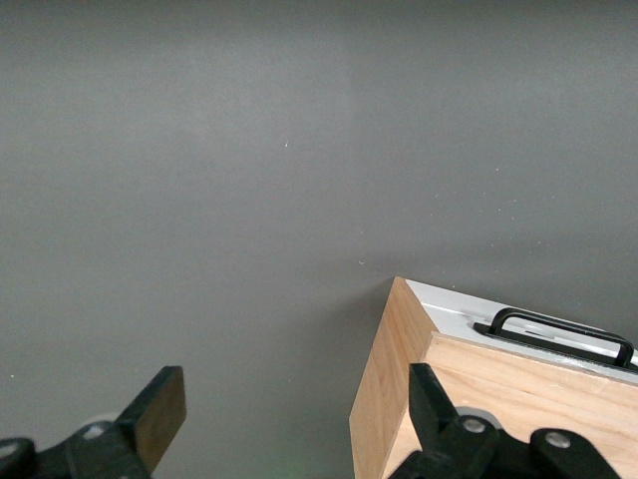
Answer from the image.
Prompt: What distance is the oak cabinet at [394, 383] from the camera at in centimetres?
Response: Looks like 45.9 cm.

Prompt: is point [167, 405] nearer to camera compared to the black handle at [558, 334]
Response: Yes.

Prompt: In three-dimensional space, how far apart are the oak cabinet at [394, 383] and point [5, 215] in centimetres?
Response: My estimate is 61.2 cm.

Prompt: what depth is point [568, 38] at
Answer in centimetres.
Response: Somewhere near 52.0 cm.

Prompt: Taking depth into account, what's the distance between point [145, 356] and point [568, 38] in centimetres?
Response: Around 78.3 cm.

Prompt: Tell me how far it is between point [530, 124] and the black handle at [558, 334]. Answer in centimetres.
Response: My estimate is 29.3 cm.

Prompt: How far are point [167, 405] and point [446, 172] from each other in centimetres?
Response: About 51.0 cm, straight-line.

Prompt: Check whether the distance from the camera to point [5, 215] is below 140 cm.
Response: Yes.

